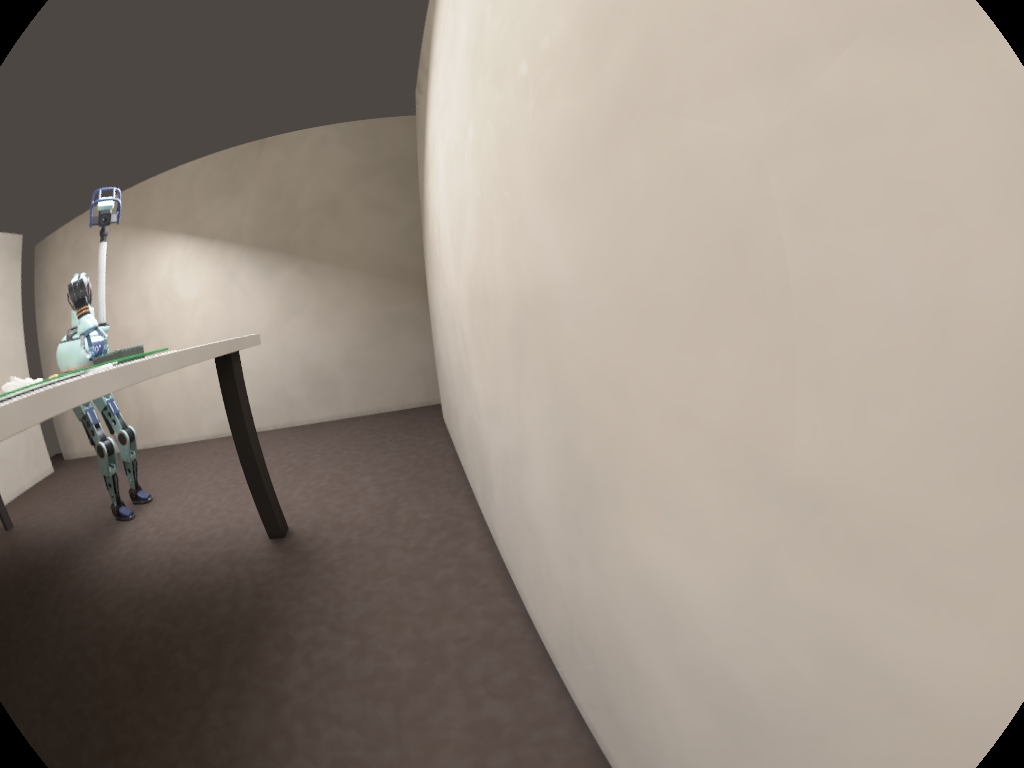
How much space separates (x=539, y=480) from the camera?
0.534m

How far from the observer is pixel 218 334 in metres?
2.107

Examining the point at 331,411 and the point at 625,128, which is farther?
the point at 331,411

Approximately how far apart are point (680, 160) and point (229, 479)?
88.85 inches

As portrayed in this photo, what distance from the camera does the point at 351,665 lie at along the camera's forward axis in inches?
23.65

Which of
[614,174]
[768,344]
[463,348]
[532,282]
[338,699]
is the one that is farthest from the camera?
[463,348]

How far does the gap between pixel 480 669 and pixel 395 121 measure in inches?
124.51

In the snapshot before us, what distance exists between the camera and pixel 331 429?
7.577 feet

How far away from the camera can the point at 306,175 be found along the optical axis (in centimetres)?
207.8

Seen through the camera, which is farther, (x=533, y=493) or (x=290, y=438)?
(x=290, y=438)

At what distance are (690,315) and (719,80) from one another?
14.0 cm

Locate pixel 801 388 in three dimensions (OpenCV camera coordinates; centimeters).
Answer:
(13.1, 0.2, 12.8)

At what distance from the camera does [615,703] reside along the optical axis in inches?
13.41

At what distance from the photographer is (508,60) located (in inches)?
14.35

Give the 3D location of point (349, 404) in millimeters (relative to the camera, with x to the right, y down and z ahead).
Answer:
(-1216, 153, 2531)

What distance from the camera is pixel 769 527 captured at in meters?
0.149

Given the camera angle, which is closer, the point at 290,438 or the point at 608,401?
the point at 608,401

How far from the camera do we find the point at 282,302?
2.233 meters

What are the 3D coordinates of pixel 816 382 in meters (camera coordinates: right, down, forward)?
(0.133, -0.001, 0.120)

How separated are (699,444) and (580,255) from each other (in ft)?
0.643

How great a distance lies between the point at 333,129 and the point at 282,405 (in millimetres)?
2153

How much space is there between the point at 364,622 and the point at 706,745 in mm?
849

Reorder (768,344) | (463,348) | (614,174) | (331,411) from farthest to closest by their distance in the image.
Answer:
(331,411)
(463,348)
(614,174)
(768,344)
